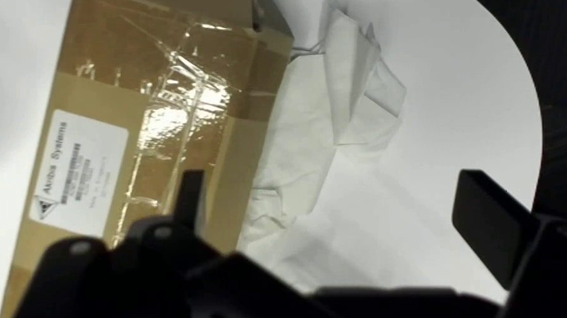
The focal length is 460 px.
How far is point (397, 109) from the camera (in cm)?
37.3
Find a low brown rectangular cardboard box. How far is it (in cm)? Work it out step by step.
Position in the image: (155, 128)
Endpoints: (40, 134), (250, 187)
Size in the image = sqrt((250 - 40)**2 + (187 - 134)**2) = 217 px
Actual size ~ 14.4 cm
Depth = focal length * actual size / size in the image = 460 * 14.4 / 217 = 30.5 cm
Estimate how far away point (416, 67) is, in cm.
37.1
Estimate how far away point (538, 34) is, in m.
1.247
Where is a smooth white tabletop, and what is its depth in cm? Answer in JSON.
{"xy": [452, 71], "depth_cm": 37.5}
